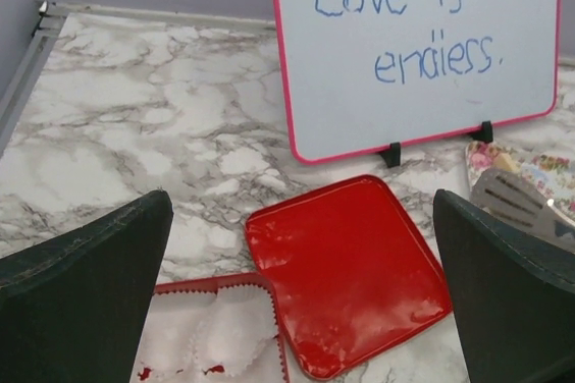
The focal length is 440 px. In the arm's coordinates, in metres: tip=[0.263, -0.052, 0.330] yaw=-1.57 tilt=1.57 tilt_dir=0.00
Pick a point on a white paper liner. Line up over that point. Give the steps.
White paper liner: at (238, 329)
Where the gripper would land: below the picture
Offset right in the picture ≈ -0.011 m
Offset up in the picture ≈ 0.049 m
Picture right, in the arm's axes = (cos(yaw), sin(yaw)) = (cos(-1.57), sin(-1.57)) = (0.001, -1.000)
Picture up, in the arm's axes = (-sin(yaw), cos(yaw)) = (1.000, 0.001)
Move = offset right × picture right + offset up × picture up = -0.011 × (0.001, -1.000) + 0.049 × (1.000, 0.001) = (0.049, 0.011) m
New position = tip + move = (0.263, -0.052) + (0.049, 0.011) = (0.312, -0.041) m
Distance to move = √(0.049² + 0.011²) = 0.050 m
Lined up to begin with (within 0.02 m)? 0.050 ≥ 0.02, so no
